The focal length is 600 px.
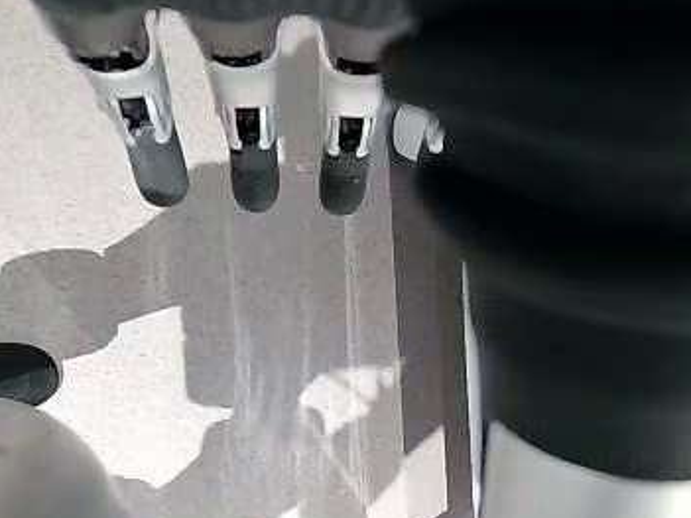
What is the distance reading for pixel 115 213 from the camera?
65.5 centimetres

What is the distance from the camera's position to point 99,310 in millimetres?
630

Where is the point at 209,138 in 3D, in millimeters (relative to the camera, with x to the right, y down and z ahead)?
(-158, -135, 724)

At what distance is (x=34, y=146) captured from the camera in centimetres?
62.6

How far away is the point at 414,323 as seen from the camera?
0.823 m

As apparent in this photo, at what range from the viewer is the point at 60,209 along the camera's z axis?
0.628 m

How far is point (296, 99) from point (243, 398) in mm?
372

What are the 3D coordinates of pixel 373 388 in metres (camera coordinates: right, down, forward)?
(0.037, 0.169, 0.780)

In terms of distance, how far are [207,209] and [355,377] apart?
0.278m

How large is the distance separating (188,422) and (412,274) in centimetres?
36.1

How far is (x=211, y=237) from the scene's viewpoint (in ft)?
2.317

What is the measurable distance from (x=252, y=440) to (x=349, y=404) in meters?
0.138

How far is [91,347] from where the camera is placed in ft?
2.028

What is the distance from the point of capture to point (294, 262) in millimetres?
753

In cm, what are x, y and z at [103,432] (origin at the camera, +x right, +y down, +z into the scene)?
(-26.1, 18.4, 60.9)

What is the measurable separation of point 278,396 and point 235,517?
153 millimetres

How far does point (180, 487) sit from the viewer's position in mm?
639

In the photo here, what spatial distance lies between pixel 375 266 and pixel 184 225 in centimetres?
25.5
